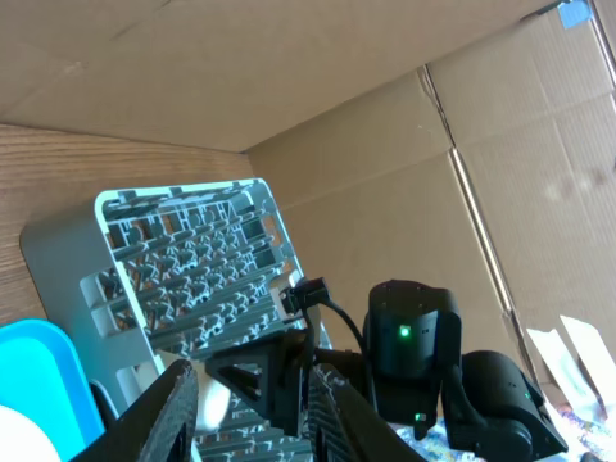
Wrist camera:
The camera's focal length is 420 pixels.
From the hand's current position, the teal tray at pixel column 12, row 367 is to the left.
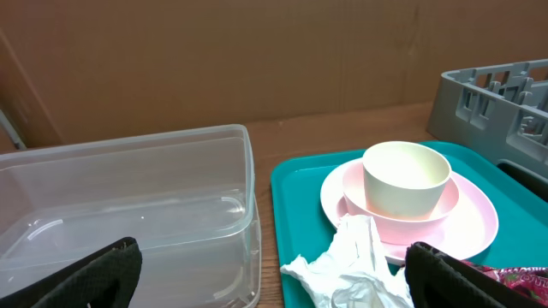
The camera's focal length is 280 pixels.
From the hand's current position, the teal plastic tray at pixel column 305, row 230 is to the right.
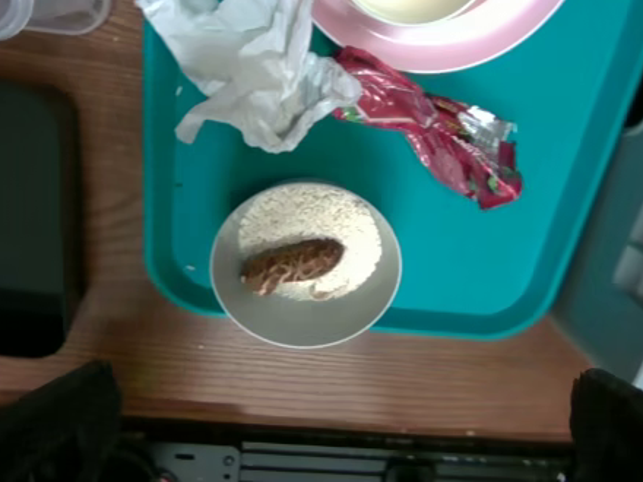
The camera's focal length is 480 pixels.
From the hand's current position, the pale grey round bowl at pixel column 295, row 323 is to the left.
